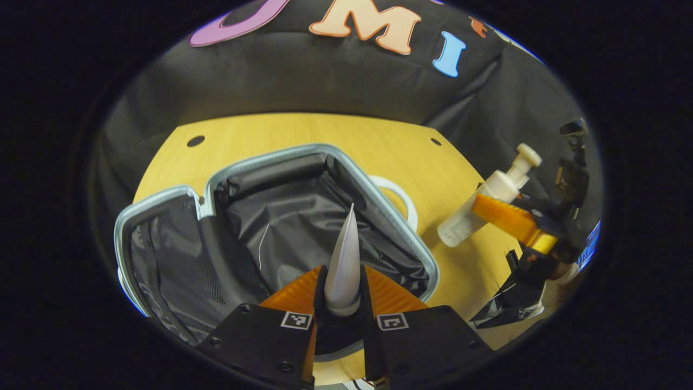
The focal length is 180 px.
<question>Give the 3D distance separating the point at (276, 212) and the point at (427, 78). In centimetres, please. Tell me briefly.</question>
<answer>Estimated: 68.2 centimeters.</answer>
<question>Please give distance of the point at (455, 202) from the point at (379, 108). In centimetres, please. Tell me briefly.</question>
<answer>~43.3 centimeters</answer>
<question>What's the depth to the point at (427, 78) (centimetres)? Tell me briefly.</question>
<answer>About 43.3 centimeters.</answer>
<question>What distance separates the point at (197, 179) from the camera (centimetres)? Tell me briefly.</question>
<answer>25.8 centimeters or so.</answer>
<question>From where this photo was taken, how far away is the point at (455, 202) (centimetres)? Tell me briefly.</question>
<answer>Roughly 38.5 centimeters from the viewpoint.</answer>
